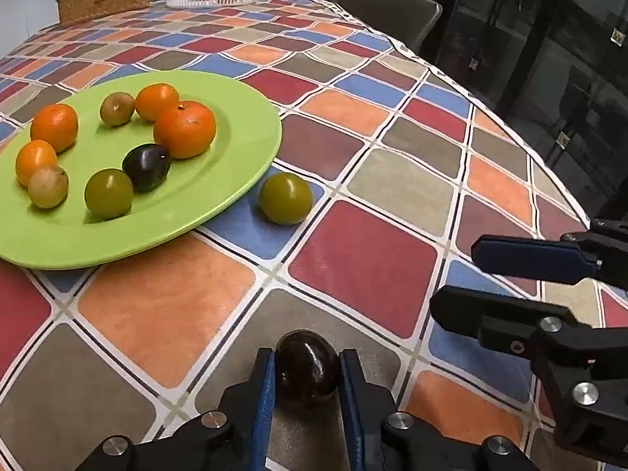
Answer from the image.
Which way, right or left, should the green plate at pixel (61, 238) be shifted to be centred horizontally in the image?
right

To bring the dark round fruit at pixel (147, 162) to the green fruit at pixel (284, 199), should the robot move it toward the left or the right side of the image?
right

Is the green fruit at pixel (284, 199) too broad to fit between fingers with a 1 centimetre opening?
Yes.

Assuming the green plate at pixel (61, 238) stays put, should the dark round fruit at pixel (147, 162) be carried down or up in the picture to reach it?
down

